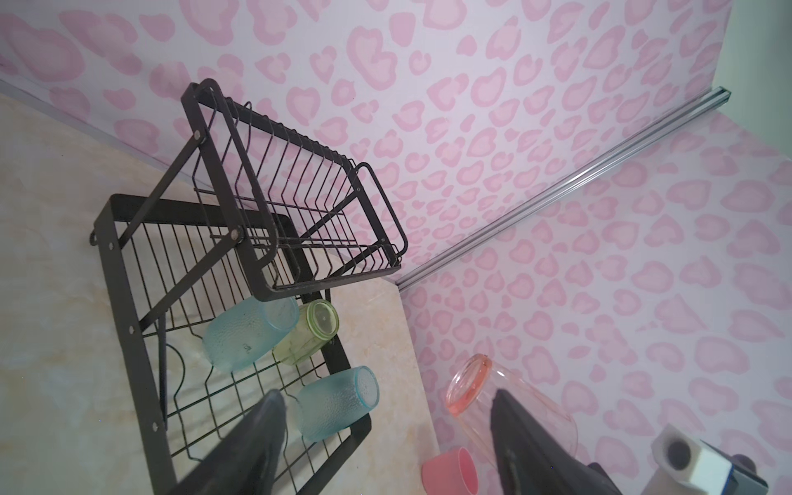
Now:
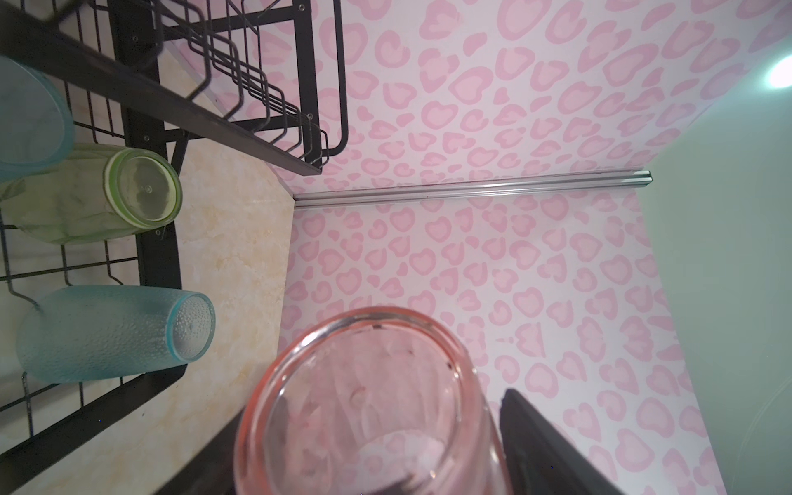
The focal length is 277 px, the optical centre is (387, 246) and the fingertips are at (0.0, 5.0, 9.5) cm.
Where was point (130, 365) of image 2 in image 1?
[345, 417]
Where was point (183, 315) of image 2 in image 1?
[360, 381]
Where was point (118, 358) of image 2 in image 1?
[339, 414]
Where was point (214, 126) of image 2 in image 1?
[341, 281]
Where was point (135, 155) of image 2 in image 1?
[314, 304]
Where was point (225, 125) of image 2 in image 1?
[345, 278]
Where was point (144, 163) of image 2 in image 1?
[318, 307]
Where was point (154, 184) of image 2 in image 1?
[325, 315]
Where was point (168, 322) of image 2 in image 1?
[355, 385]
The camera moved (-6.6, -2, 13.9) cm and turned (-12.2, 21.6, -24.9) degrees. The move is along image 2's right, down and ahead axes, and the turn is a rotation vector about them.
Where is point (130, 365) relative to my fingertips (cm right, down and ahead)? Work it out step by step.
Same point in image 1: (345, 417)
Lens distortion: small, but non-square pixels can throw off triangulation
Depth by eye ≈ 22.6 cm
Right of the camera ≈ -21.0 cm
Down from the camera ≈ 9.1 cm
From the fingertips = (right, down, depth) − fingertips = (-21.0, 9.1, 22.6) − (0.0, 5.0, 9.5) = (-21.0, 4.1, 13.1) cm
Is that point where the fingertips would close? no
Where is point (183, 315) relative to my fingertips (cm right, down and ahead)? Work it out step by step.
Same point in image 1: (360, 381)
Lens distortion: small, but non-square pixels can throw off triangulation
Depth by eye ≈ 23.9 cm
Right of the camera ≈ -17.6 cm
Down from the camera ≈ 5.6 cm
From the fingertips = (right, down, depth) − fingertips = (-17.6, 5.6, 23.9) − (0.0, 5.0, 9.5) = (-17.6, 0.6, 14.4) cm
Is that point where the fingertips would close? no
